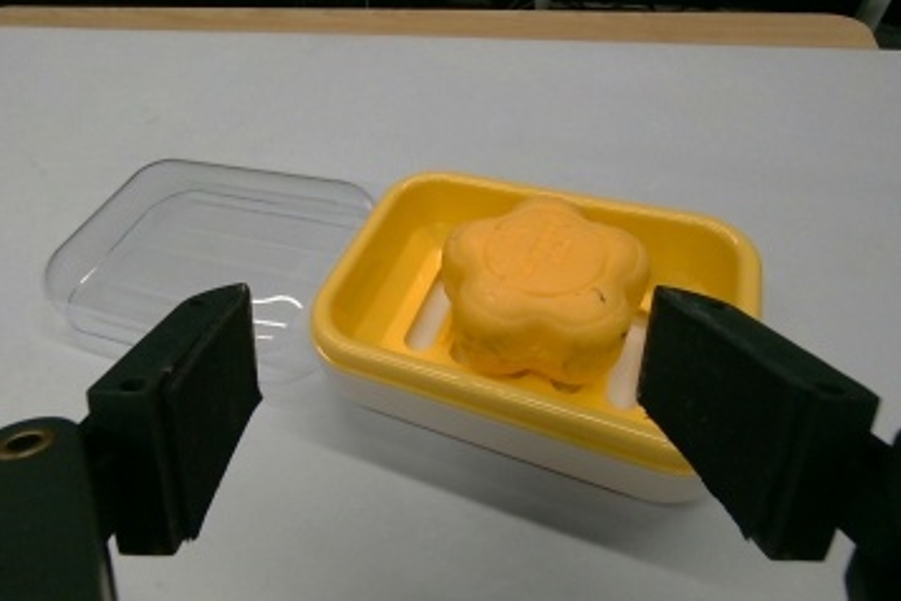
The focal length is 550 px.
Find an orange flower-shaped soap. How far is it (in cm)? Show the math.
Pixel: (541, 289)
Opposite edges: (445, 248), (622, 336)
Span in the image = √((622 - 445)² + (336 - 248)²) = 198 px
Real span ≈ 5.9 cm
Distance from the camera = focal length · real span / span in the image = 550 · 5.9 / 198 = 16.4 cm
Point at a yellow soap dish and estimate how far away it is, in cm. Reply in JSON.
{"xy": [700, 256], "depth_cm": 18.2}
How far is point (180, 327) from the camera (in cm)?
8.1
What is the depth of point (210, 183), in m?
0.287
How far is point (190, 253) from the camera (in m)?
0.253
